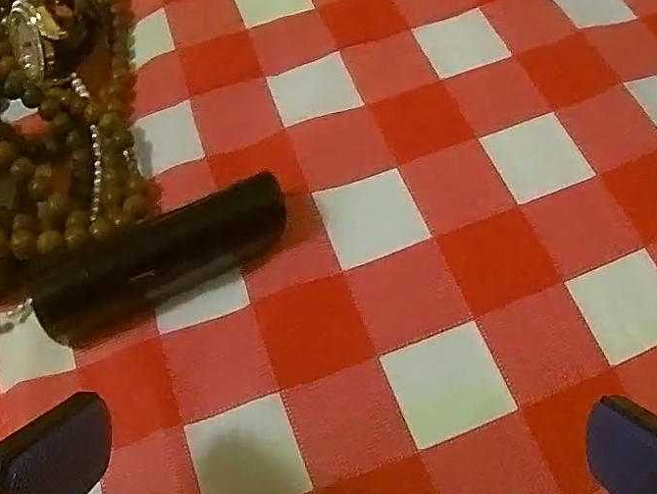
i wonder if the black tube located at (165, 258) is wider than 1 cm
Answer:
Yes.
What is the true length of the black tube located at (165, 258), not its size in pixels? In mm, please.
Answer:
That's around 78 mm.
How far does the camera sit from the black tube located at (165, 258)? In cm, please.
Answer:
The depth is 20 cm.
